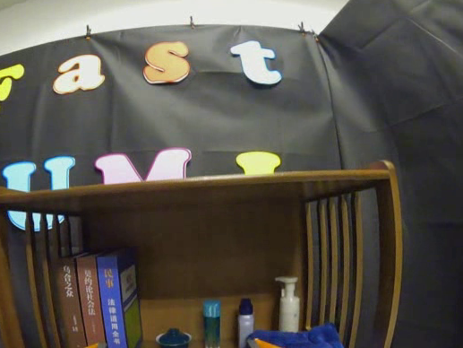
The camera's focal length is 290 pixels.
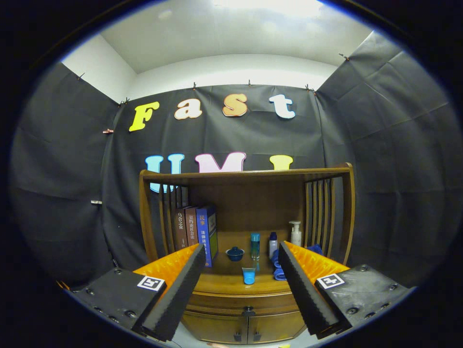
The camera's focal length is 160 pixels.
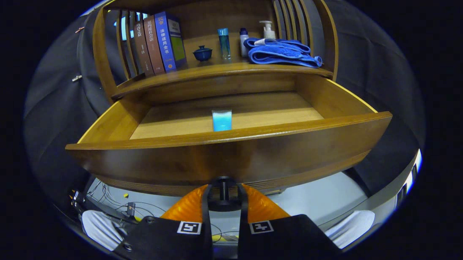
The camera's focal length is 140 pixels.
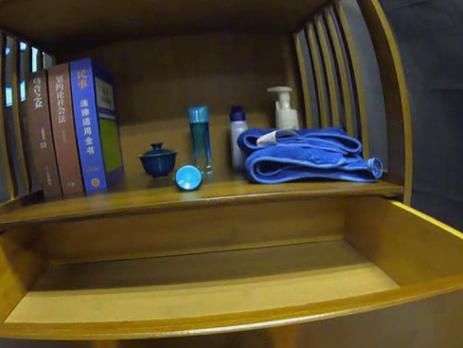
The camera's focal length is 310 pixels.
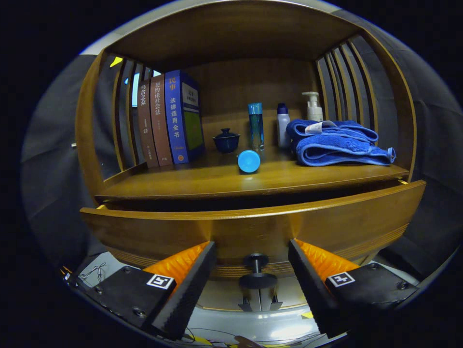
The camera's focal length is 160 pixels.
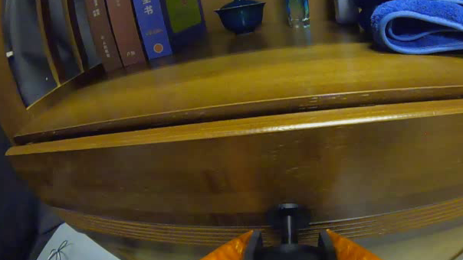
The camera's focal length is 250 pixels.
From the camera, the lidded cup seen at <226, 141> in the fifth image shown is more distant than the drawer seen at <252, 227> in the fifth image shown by 10.5 inches.
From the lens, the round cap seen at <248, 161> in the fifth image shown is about 8.6 inches away.
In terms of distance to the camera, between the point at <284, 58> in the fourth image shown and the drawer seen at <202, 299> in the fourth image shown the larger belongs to the point at <284, 58> in the fourth image shown.
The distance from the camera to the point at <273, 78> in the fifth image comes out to 16.4 inches.
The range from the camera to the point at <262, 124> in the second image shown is 43.5 inches.
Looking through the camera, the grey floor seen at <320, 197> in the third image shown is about 23.0 inches away.
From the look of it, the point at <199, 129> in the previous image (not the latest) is 18.6 inches from the camera.
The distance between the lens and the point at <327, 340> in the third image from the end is 4.6 inches.
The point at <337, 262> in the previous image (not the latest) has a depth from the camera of 2.9 inches.
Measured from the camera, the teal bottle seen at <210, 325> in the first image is 20.9 inches away.
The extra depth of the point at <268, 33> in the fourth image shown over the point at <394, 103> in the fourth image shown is 12.6 inches.
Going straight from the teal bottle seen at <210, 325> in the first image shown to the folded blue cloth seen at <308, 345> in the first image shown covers 8.7 inches.
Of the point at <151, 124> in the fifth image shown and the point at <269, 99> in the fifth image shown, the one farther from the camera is the point at <269, 99> in the fifth image shown.
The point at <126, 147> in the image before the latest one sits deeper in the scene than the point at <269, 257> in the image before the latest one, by 6.9 inches.
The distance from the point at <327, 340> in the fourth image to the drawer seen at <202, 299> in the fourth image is 9.4 inches.
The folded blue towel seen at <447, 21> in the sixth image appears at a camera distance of 4.5 inches.
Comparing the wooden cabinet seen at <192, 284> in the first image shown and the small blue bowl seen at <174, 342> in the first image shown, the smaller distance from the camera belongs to the small blue bowl.
